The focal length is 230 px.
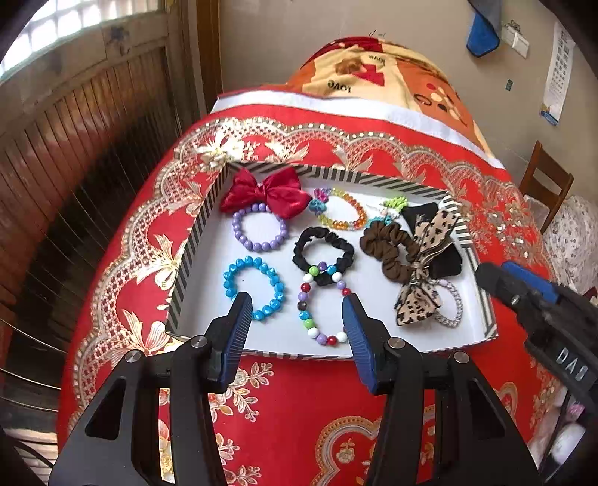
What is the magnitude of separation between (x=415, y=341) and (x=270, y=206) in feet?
0.70

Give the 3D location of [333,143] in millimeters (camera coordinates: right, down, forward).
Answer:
(62, -167, 352)

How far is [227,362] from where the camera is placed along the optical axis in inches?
2.83

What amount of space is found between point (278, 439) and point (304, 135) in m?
0.41

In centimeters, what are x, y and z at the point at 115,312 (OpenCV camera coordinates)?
(-20.0, 7.5, 19.0)

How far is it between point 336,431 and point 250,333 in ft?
0.40

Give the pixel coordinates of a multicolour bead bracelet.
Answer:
(321, 307)

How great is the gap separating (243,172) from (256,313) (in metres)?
0.18

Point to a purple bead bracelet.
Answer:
[258, 234]

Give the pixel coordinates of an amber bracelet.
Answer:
(342, 215)

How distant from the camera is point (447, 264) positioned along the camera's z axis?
0.23 m

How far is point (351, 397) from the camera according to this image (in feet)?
0.55

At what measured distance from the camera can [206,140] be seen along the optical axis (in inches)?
14.09

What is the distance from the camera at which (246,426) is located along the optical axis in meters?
0.15

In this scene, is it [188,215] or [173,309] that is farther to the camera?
[188,215]

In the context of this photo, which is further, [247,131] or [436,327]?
[247,131]

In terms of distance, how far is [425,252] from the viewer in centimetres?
22.5

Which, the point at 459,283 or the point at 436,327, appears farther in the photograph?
the point at 459,283

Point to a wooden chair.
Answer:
[544,183]

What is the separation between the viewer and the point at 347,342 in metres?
0.20

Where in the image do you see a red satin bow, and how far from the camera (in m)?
[267,193], 0.273 m

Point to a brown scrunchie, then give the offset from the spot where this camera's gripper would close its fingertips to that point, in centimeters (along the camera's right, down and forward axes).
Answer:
(389, 254), offset (10.0, -2.5, 10.2)

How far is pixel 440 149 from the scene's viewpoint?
1.210 ft
